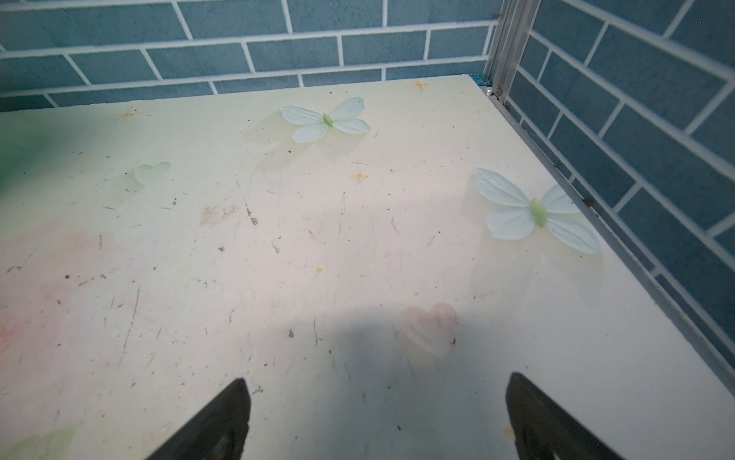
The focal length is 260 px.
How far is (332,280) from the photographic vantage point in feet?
0.60

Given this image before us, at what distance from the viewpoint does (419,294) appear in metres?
0.18

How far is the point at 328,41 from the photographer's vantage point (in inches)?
13.97

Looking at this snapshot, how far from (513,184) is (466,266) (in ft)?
0.35

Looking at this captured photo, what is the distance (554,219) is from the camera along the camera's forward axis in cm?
21.8

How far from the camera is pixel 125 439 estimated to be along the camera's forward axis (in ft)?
0.43

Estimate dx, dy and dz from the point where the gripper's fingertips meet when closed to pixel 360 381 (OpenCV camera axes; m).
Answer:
(-0.006, 0.025, 0.052)

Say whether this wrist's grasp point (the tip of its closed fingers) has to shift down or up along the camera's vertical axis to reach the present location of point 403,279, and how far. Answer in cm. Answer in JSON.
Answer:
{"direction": "up", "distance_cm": 2.3}

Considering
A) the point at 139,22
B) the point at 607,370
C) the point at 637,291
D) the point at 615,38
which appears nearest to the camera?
the point at 607,370

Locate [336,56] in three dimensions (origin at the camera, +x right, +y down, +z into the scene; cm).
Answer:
(-5.2, -24.3, 36.8)

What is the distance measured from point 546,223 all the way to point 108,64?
1.794ft

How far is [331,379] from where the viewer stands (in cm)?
14.7

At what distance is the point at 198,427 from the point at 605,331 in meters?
0.22

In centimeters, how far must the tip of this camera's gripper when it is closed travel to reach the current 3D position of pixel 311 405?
6.6

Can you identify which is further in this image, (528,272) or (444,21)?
(444,21)

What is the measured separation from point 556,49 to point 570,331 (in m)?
0.33

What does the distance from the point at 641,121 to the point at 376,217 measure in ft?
0.84

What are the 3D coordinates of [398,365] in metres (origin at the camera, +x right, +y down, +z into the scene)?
(0.015, 0.069, 0.150)

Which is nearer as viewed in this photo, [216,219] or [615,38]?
[216,219]

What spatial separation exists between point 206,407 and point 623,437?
19.2 cm

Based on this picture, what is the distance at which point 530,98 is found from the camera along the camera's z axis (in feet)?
1.20

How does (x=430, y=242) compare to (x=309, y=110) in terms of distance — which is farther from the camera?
(x=309, y=110)

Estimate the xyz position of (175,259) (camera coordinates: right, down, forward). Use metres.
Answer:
(-0.151, 0.015, 0.197)

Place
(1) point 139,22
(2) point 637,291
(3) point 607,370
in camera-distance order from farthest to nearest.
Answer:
1. (1) point 139,22
2. (2) point 637,291
3. (3) point 607,370

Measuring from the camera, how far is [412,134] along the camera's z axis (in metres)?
0.29

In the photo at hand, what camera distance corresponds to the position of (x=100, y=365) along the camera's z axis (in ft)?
0.51

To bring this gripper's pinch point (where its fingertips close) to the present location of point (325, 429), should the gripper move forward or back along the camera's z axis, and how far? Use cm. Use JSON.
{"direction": "forward", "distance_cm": 3.9}
